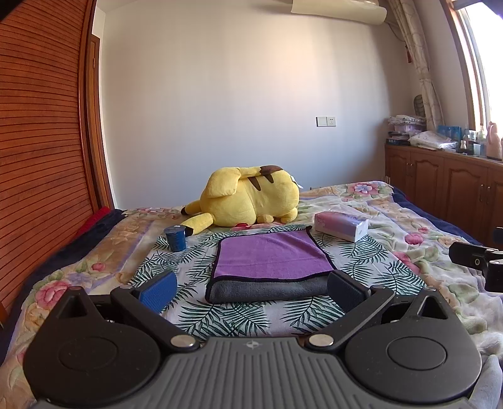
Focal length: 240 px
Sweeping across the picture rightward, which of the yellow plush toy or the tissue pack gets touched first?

The yellow plush toy.

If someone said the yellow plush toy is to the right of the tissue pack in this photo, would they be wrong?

Yes.

